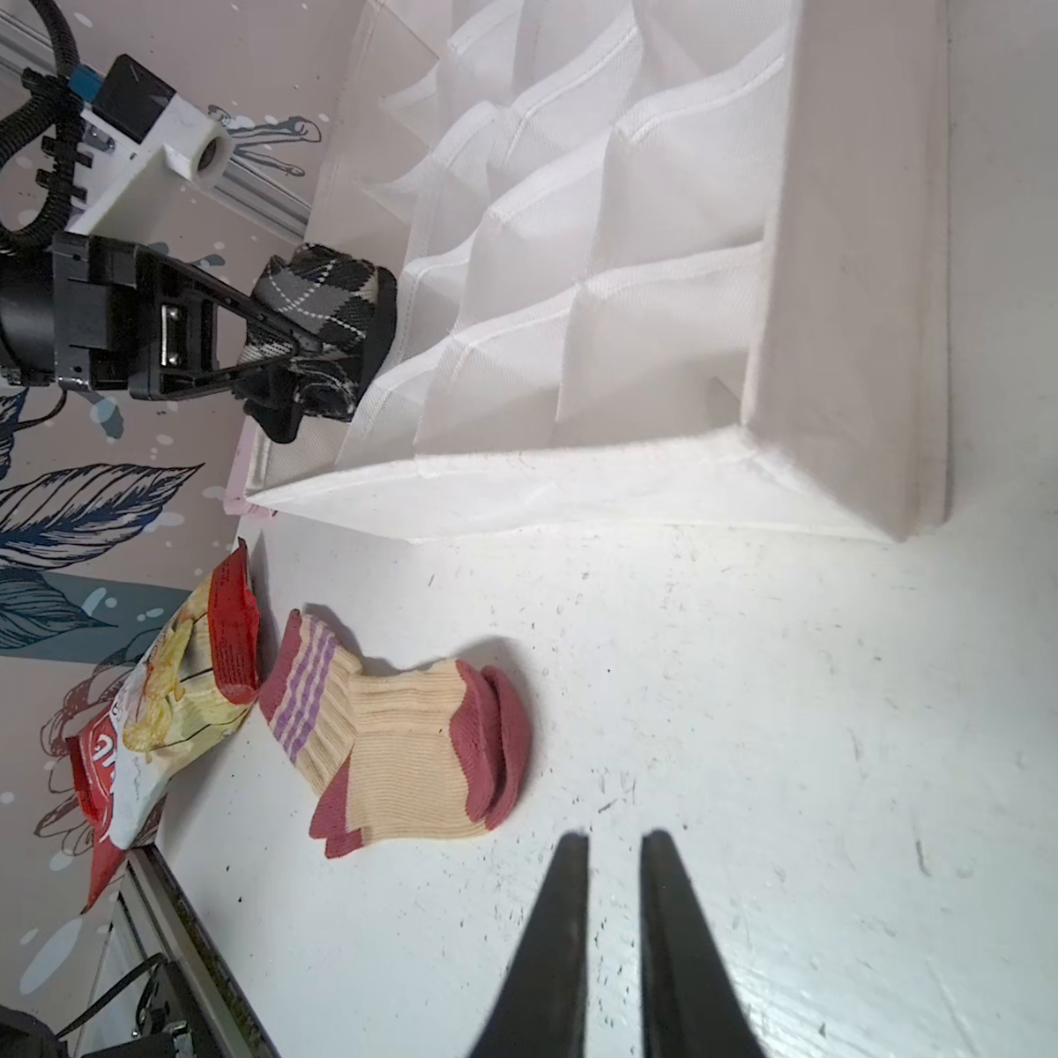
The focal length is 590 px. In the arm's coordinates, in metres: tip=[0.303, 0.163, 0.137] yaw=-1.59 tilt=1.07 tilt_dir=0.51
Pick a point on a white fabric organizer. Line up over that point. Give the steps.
White fabric organizer: pixel (642, 189)
Going straight down, the gripper lands at: (879, 820)
Error right in the picture ≈ -0.020 m
Error up in the picture ≈ 0.191 m
Picture right, in the arm's axes = (cos(yaw), sin(yaw)) = (cos(-1.59), sin(-1.59)) = (-0.019, -1.000)
Picture up, in the arm's axes = (-sin(yaw), cos(yaw)) = (1.000, -0.019)
Move = error right × picture right + error up × picture up = -0.020 × (-0.019, -1.000) + 0.191 × (1.000, -0.019) = (0.191, 0.016) m
New position = tip + move = (0.303, 0.163) + (0.191, 0.016) = (0.494, 0.179) m
Distance to move = √(0.191² + 0.016²) = 0.192 m
Lined up to begin with (within 0.02 m)? 0.192 ≥ 0.02, so no
